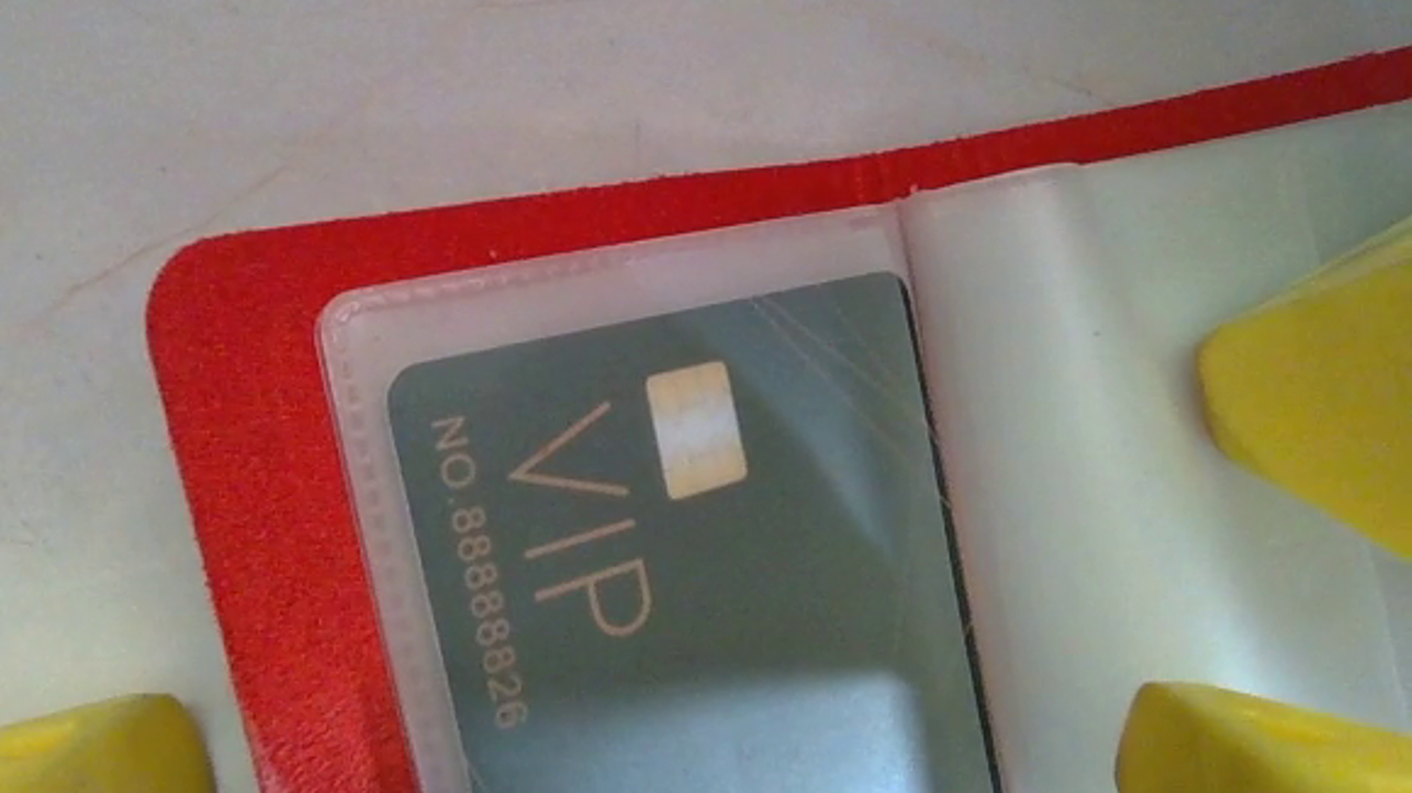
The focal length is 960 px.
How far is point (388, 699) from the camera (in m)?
0.088
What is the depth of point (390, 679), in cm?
8.8
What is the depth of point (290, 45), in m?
0.095
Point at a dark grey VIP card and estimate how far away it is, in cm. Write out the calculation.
Pixel: (646, 704)
Opposite edges: (456, 707), (961, 615)
Size in the image = √((961 − 456)² + (707 − 615)²) = 513 px
True size ≈ 5.4 cm
Distance = focal length × true size ÷ size in the image = 960 × 5.4 ÷ 513 = 10.1 cm
